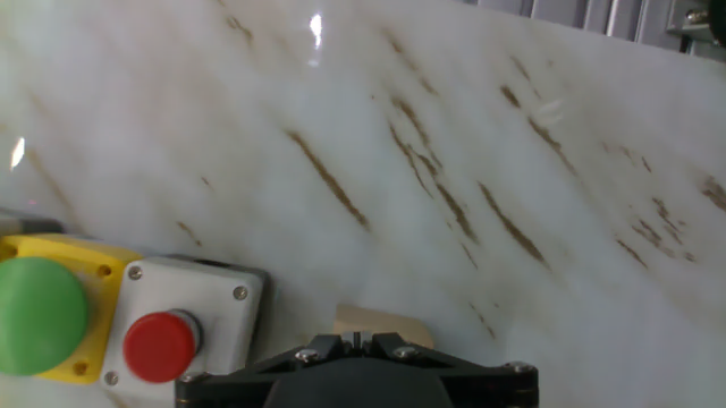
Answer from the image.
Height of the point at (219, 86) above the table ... 0 millimetres
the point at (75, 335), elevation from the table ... 86 millimetres
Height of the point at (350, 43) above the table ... 0 millimetres
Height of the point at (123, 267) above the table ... 62 millimetres
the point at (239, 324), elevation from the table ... 68 millimetres
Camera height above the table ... 355 millimetres
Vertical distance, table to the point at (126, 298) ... 67 millimetres
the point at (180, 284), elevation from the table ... 68 millimetres
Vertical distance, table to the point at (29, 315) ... 91 millimetres
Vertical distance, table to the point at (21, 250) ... 67 millimetres
